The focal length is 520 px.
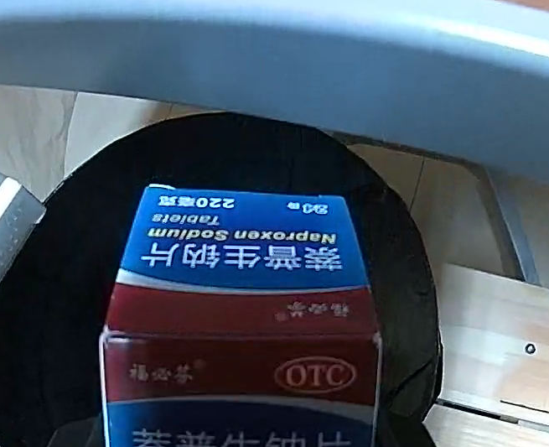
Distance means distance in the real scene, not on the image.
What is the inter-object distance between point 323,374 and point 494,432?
36.8 centimetres

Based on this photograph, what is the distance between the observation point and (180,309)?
84 mm

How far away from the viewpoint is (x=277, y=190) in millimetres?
256

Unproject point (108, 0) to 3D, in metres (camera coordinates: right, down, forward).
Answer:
(-0.035, -0.049, 0.102)

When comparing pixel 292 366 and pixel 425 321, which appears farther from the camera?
pixel 425 321

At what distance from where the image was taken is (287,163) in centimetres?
25.8

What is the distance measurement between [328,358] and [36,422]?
0.229 m

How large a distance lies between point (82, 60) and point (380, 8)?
0.269 ft

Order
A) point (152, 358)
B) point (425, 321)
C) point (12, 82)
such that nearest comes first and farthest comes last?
point (152, 358)
point (12, 82)
point (425, 321)

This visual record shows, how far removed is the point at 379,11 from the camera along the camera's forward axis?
0.081 metres

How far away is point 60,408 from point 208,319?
0.761ft

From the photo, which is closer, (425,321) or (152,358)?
(152,358)

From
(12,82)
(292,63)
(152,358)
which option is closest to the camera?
(152,358)

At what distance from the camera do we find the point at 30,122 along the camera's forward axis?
0.509 metres

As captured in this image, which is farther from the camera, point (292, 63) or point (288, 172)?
point (288, 172)

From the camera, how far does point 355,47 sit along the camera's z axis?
0.088 m

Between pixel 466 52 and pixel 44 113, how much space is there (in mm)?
553

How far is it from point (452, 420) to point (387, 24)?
38.2 centimetres

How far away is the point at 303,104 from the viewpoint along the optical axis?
0.112 metres

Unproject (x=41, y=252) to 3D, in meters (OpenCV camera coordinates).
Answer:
(-0.136, 0.016, 0.281)

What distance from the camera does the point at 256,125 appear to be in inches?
10.59

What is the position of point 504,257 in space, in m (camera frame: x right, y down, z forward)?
(0.403, 0.055, 0.843)

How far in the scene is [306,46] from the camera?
9.3cm
